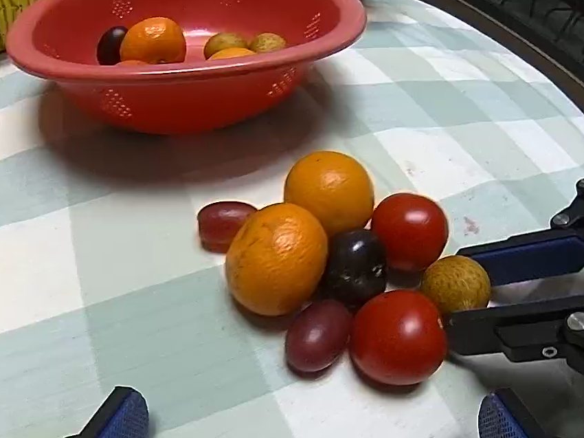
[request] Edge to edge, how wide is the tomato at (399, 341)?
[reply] The width across the tomato at (399, 341) works out to 3.1 centimeters.
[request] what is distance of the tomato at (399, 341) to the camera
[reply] From the look of it, the tomato at (399, 341) is 12.7 centimeters from the camera.
